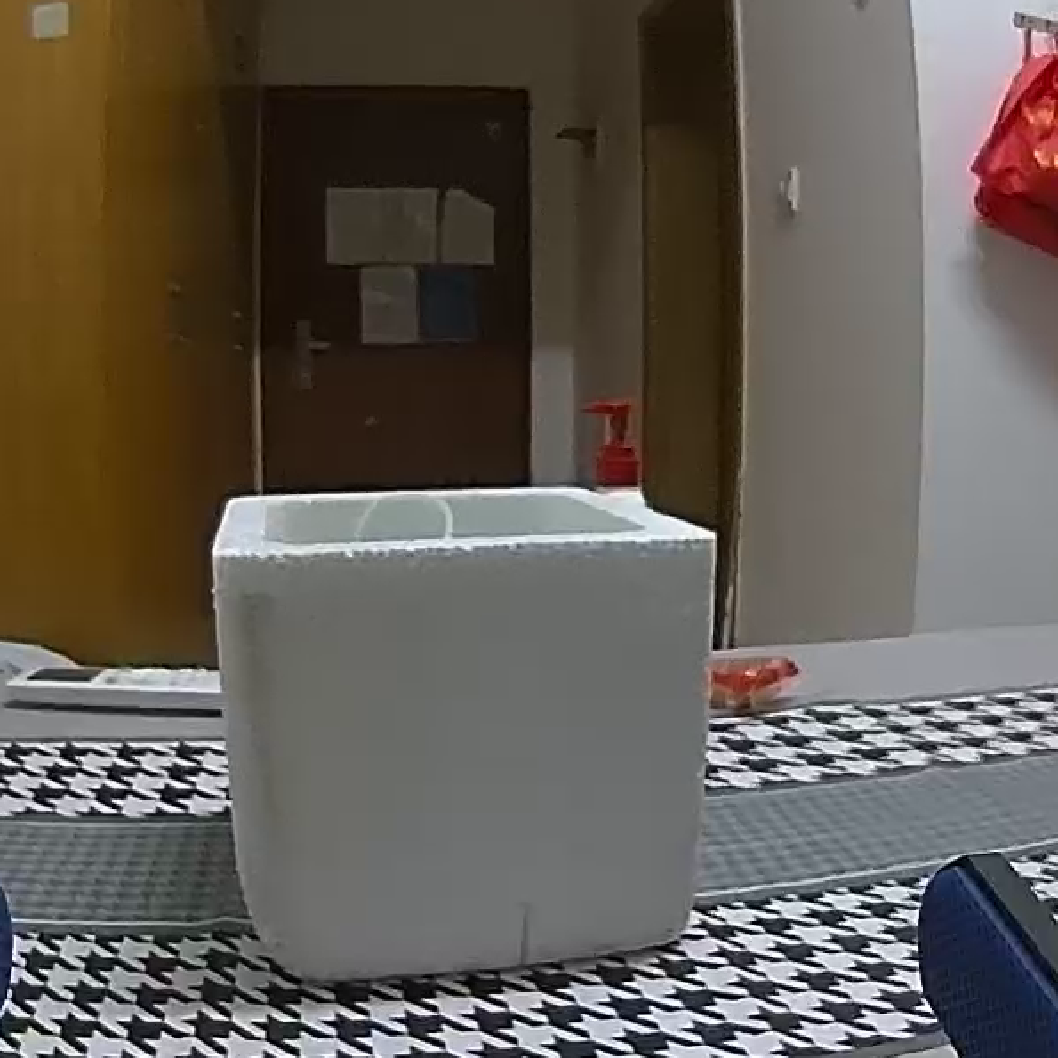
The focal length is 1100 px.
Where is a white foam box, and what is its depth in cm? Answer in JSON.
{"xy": [468, 729], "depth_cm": 36.5}
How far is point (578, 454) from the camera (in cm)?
417.1
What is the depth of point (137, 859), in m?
0.476
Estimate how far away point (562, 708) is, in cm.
37.1
